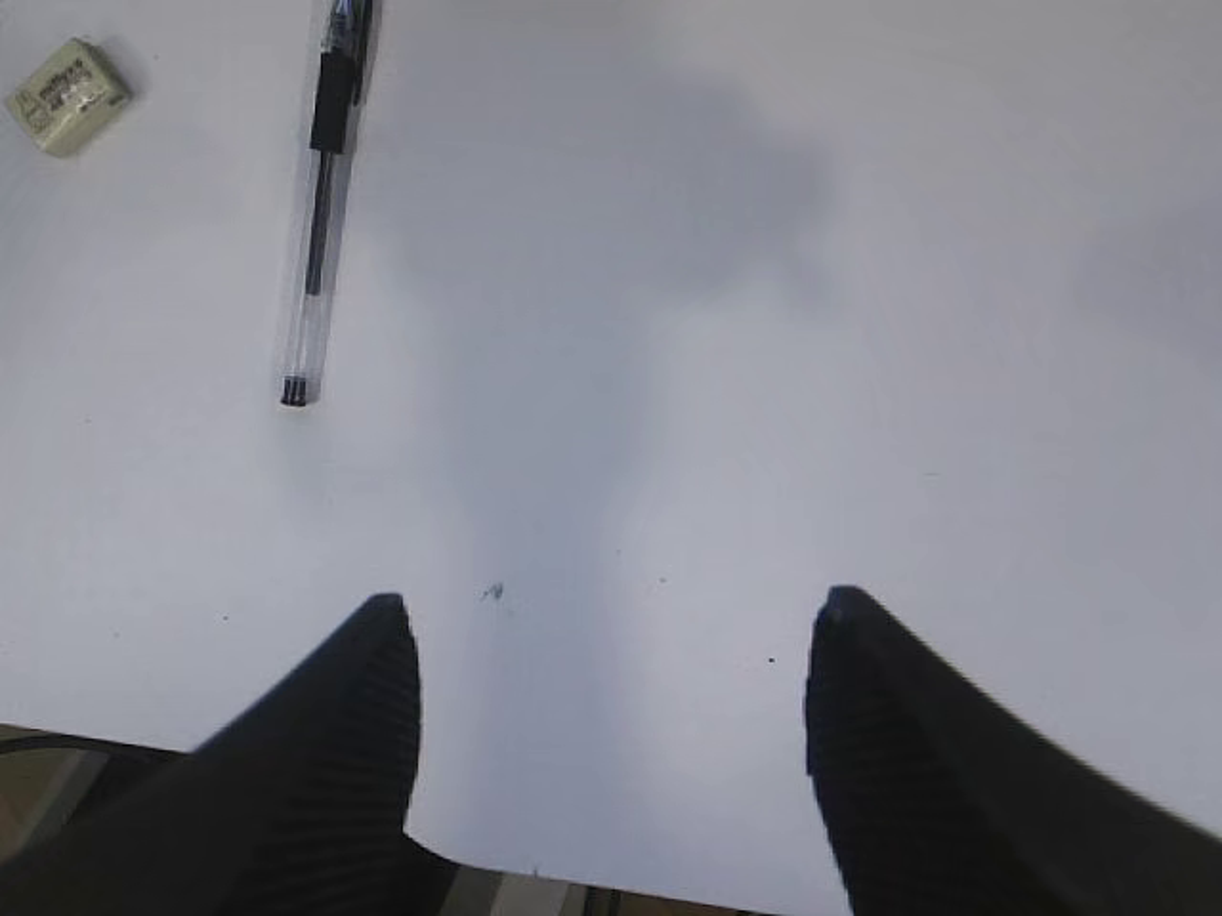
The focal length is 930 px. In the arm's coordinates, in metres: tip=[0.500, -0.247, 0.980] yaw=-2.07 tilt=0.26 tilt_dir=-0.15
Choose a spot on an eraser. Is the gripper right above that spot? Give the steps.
Eraser: at (67, 92)
Going straight down, the gripper lands at: (646, 393)
Gap right in the picture ≈ -0.184 m
Gap up in the picture ≈ 0.093 m
Picture right, in the arm's axes = (cos(yaw), sin(yaw)) = (cos(-2.07), sin(-2.07)) = (-0.479, -0.878)
Picture up, in the arm's axes = (-sin(yaw), cos(yaw)) = (0.878, -0.479)
Move = gap right * picture right + gap up * picture up = -0.184 * (-0.479, -0.878) + 0.093 * (0.878, -0.479) = (0.170, 0.117) m
Goal = tip + move = (0.500, -0.247) + (0.170, 0.117) = (0.670, -0.130) m
Distance to move = sqrt(0.170^2 + 0.117^2) = 0.206 m
Lined up (within 0.02 m)? 0.206 >= 0.02, so no
